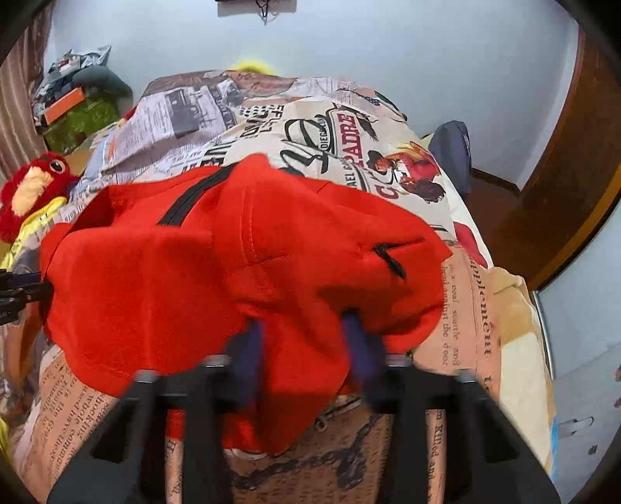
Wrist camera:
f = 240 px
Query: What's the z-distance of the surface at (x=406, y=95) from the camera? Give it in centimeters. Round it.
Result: 104 cm
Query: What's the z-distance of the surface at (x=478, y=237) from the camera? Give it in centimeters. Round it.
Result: 35 cm
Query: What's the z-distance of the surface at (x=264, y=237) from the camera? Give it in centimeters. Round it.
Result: 10 cm
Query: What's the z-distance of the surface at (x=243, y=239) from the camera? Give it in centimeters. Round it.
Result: 11 cm
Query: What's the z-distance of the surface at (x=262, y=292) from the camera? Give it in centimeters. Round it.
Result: 11 cm
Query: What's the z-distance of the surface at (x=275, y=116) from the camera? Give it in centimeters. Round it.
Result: 42 cm
